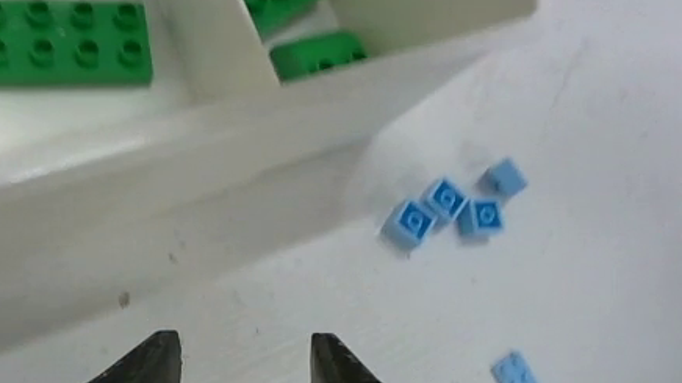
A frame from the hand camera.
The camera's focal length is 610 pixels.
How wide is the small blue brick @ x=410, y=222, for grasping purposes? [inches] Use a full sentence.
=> The width across the small blue brick @ x=410, y=222 works out to 0.7 inches.
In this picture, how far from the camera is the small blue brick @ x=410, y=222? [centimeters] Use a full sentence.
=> Measured from the camera, the small blue brick @ x=410, y=222 is 26.6 centimeters away.
